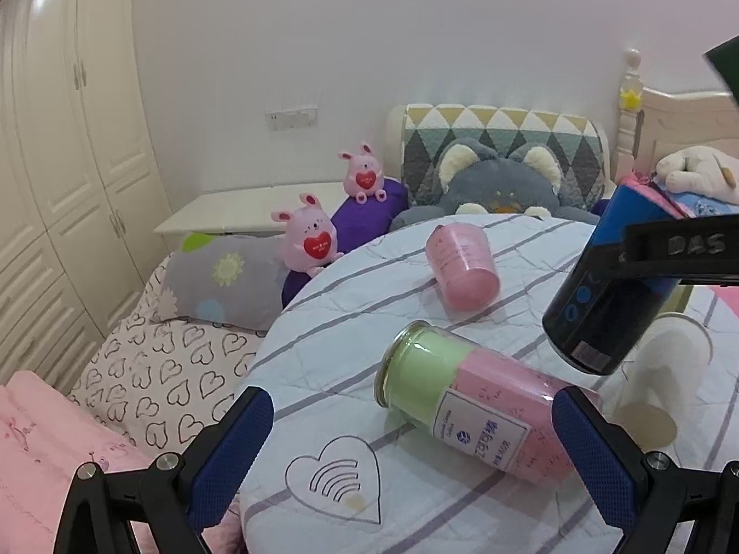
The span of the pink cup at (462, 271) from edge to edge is 5.7 cm.
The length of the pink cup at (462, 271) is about 8.7 cm.
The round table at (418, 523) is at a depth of 16.5 cm.
